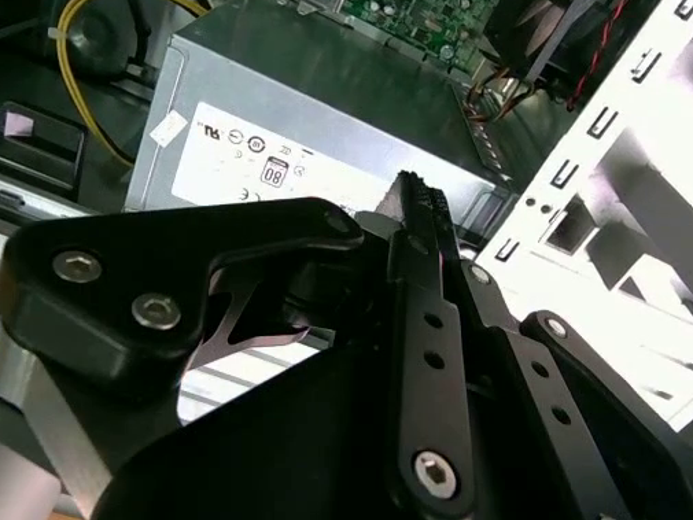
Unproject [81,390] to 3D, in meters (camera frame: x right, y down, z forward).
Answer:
(-0.035, 0.017, 0.074)

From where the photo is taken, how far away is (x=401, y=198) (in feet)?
0.480

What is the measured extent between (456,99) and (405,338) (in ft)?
0.779

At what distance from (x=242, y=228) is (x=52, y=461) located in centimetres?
4.6

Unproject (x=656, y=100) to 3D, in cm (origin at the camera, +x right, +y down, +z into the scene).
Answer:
(20.2, -10.4, 33.9)

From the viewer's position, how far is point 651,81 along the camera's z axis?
0.563 feet

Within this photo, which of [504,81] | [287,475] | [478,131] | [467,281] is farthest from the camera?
[504,81]

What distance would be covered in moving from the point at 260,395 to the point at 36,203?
0.606 feet

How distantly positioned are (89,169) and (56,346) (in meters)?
0.208

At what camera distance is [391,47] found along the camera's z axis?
33.0 cm

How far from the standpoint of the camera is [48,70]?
338mm

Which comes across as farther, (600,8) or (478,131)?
(478,131)

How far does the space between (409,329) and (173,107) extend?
154 millimetres

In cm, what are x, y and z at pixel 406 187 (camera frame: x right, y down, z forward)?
(1.7, -2.1, 15.3)

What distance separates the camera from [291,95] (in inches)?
7.81

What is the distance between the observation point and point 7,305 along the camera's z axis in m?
0.074

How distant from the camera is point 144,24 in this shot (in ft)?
1.085

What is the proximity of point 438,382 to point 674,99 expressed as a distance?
34.9cm

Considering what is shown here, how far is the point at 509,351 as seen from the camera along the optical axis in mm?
93

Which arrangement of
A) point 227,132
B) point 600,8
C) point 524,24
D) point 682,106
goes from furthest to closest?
point 682,106, point 524,24, point 227,132, point 600,8

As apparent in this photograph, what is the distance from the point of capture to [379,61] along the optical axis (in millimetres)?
291

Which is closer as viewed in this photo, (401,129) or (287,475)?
(287,475)

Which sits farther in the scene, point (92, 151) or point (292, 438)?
point (92, 151)
